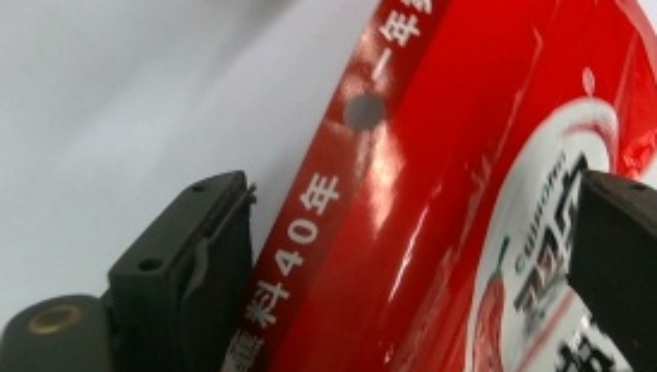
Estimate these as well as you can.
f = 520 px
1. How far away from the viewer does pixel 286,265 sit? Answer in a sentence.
In this image, the depth of pixel 286,265 is roughly 4 inches.
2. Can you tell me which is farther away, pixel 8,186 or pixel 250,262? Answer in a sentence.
Depth comparison of pixel 8,186 and pixel 250,262: the farther is pixel 8,186.
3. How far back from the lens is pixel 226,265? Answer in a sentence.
The estimated depth of pixel 226,265 from the camera is 3 inches.
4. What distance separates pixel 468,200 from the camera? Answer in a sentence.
Looking through the camera, pixel 468,200 is about 4 inches away.
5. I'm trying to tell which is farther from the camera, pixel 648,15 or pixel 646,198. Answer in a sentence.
Checking pixel 648,15 against pixel 646,198, the farther from the camera turns out to be pixel 648,15.
